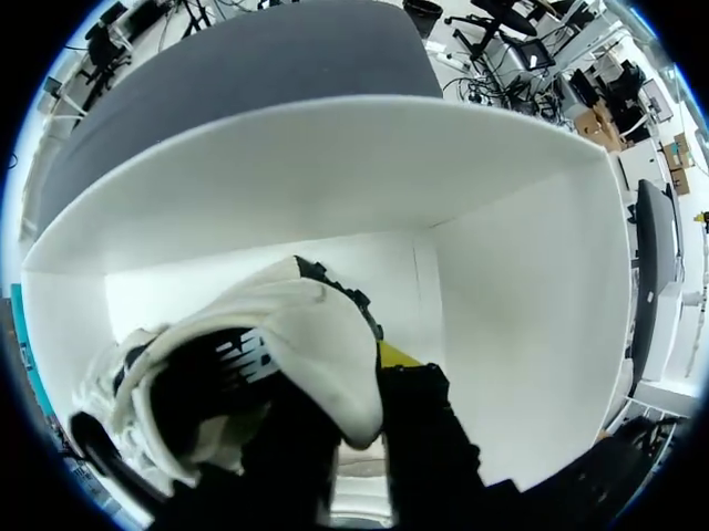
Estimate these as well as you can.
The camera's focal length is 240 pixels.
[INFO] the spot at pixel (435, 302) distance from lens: 16.7 centimeters
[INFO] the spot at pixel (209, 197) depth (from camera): 6.9 centimeters
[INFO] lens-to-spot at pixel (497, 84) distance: 95.6 centimeters
